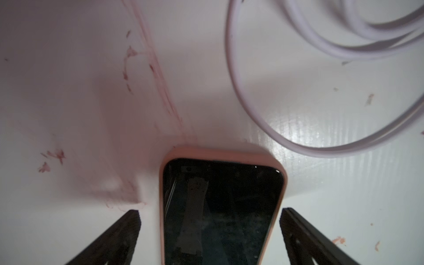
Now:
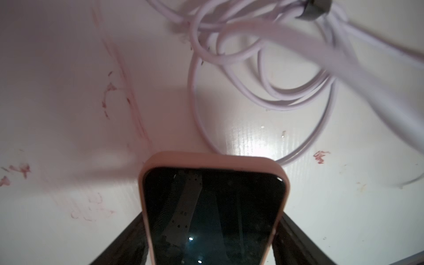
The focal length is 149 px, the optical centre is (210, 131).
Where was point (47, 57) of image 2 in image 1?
[61, 22]
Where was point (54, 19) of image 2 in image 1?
out of view
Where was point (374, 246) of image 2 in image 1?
out of view
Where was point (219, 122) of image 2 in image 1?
[269, 88]
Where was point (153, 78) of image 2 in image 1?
[179, 33]
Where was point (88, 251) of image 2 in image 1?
hidden
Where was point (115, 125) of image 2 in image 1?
[139, 101]
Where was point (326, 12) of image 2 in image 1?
out of view
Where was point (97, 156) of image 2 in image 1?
[124, 140]
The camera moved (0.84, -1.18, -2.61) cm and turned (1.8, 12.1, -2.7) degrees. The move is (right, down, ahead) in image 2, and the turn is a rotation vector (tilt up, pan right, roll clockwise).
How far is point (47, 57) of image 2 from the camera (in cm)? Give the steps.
Same point in image 1: (61, 22)
Lens distortion: small, but non-square pixels can throw off triangulation
Depth ~ 8.2 cm
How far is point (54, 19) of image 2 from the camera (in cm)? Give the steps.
Same point in image 1: out of view, so can't triangulate
Depth ~ 7.7 cm
